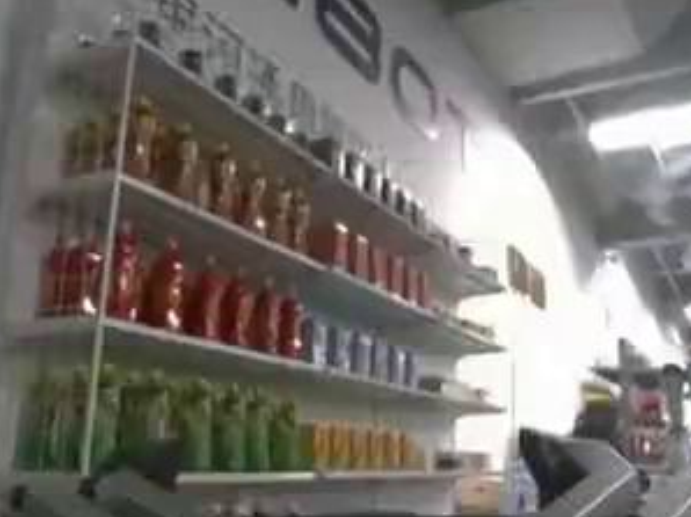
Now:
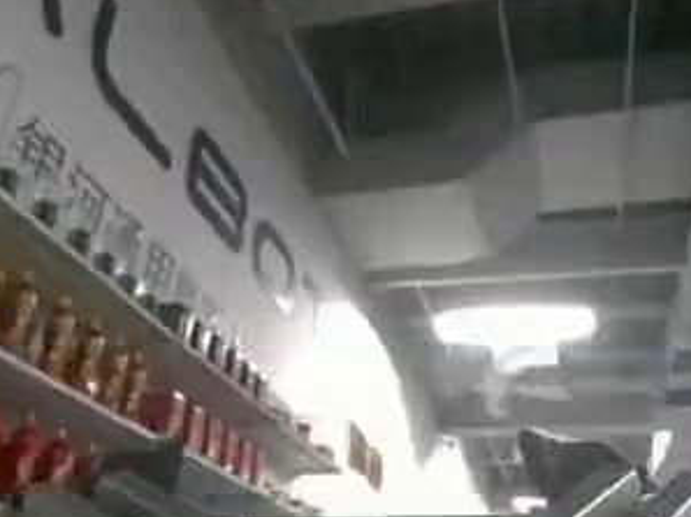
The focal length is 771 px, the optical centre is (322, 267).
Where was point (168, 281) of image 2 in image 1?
[313, 118]
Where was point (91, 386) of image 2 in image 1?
[260, 224]
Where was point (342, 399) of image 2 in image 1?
[497, 222]
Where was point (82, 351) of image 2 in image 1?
[246, 193]
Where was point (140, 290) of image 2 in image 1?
[290, 130]
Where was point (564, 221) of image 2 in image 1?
out of view
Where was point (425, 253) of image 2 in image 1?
[573, 58]
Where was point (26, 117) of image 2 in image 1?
out of view
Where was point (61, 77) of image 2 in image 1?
out of view
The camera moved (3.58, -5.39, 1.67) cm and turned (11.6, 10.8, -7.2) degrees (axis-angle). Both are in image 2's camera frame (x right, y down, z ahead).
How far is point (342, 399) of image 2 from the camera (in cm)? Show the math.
Match in image 1: (497, 222)
Lens distortion: small
Without the rotation = (497, 222) rotated by (-11.6, -10.8, 7.2) degrees = (344, 391)
Shift in y = 391 - 399 = -8 px, too small to triangulate
Depth ~ 554.4 cm
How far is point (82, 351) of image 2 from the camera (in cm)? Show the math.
Match in image 1: (246, 193)
Lens distortion: small
Without the rotation = (246, 193) rotated by (-11.6, -10.8, 7.2) degrees = (95, 331)
Shift in y = 331 - 351 = -20 px
Pixels from centre = 331 - 267 = 64 px
Depth = (focal length * move down - pixels from centre * move ahead) / shift = (771 * (-5.39) - 64 * 1.67) / (-20) = (-4155.69 - 106.88) / (-20) = -4262.57 / (-20) = 213.1 cm
